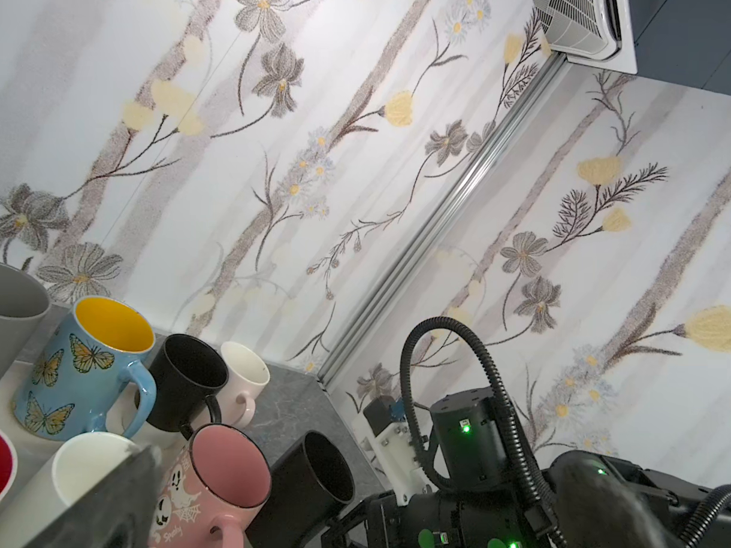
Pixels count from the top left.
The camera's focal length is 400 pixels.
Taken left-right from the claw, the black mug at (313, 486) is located 40 mm left.
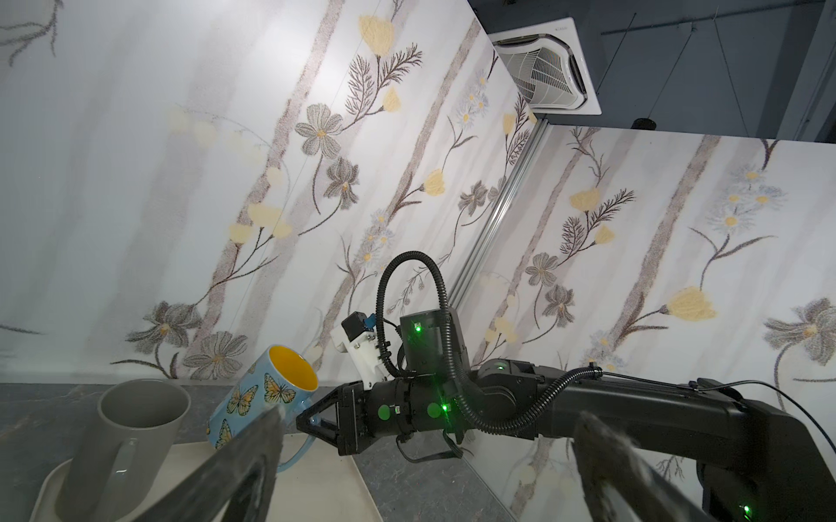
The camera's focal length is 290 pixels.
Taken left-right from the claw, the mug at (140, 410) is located 339 mm left.
